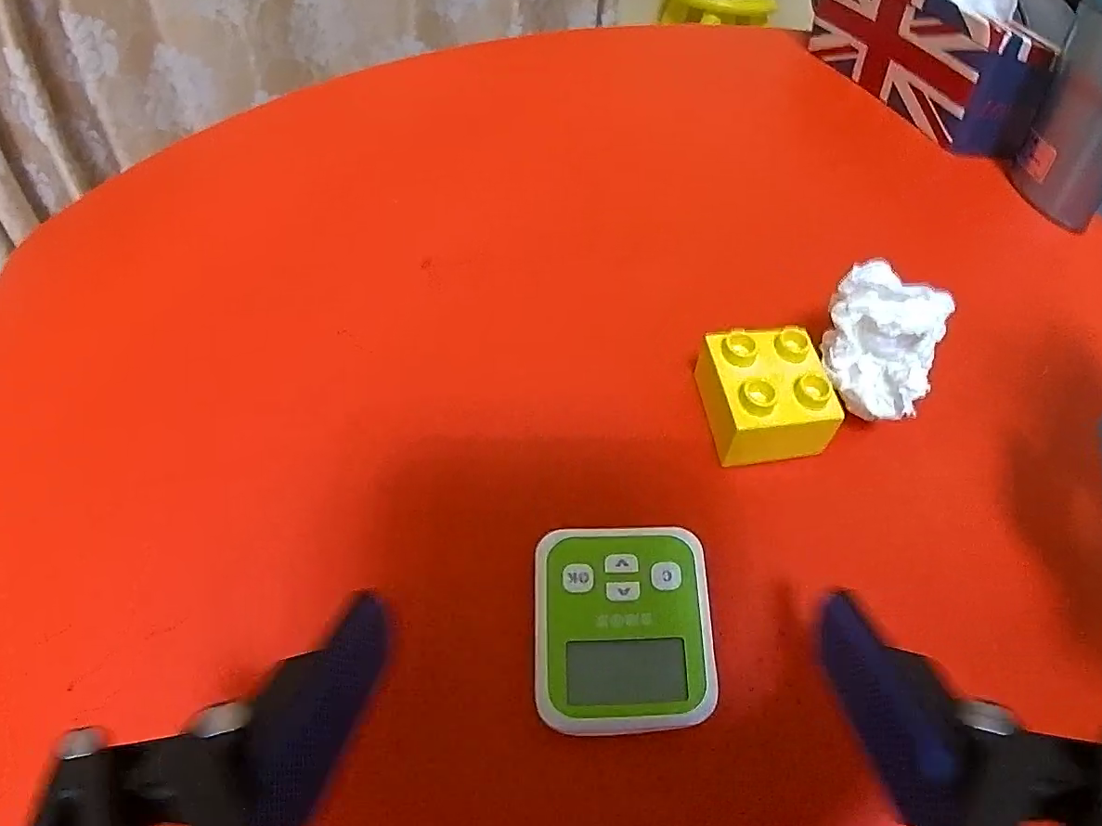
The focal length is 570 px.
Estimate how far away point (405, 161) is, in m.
0.228
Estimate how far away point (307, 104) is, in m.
0.273
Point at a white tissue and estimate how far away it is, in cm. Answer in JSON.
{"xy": [888, 323], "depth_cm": 14.1}
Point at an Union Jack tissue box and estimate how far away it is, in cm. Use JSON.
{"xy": [966, 76], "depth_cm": 23.1}
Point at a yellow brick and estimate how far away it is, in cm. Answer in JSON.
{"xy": [771, 403], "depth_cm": 13.6}
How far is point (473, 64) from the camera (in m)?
0.297
